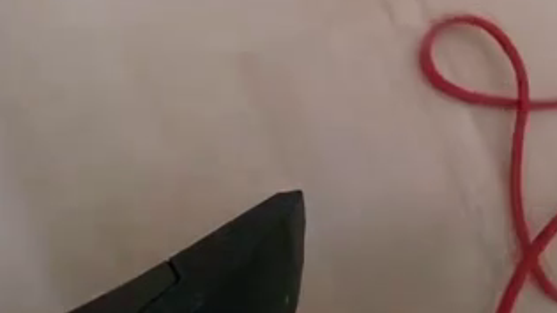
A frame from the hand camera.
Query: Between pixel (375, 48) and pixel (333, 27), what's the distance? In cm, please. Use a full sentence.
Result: The Euclidean distance from pixel (375, 48) to pixel (333, 27) measures 1.1 cm.
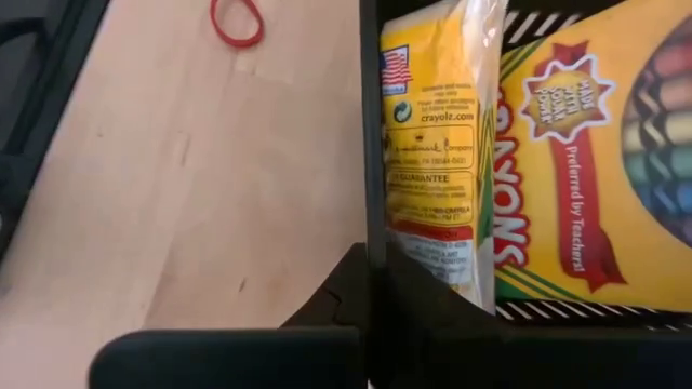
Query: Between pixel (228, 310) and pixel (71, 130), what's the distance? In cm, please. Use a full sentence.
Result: The Euclidean distance from pixel (228, 310) to pixel (71, 130) measures 9.3 cm.
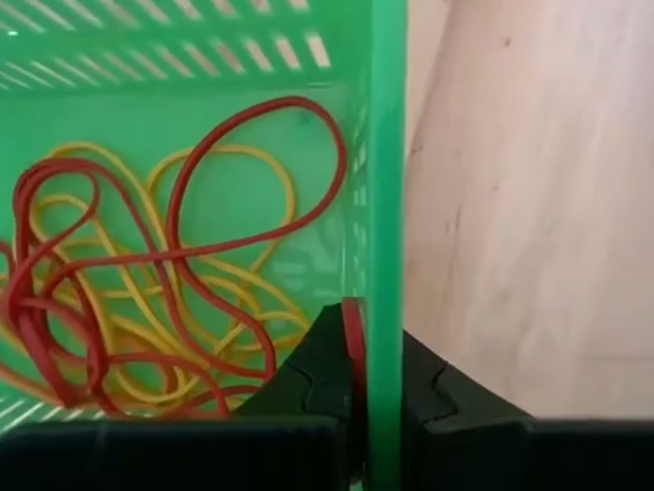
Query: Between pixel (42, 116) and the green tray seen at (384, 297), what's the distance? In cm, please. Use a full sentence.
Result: The Euclidean distance from pixel (42, 116) to the green tray seen at (384, 297) measures 18.1 cm.
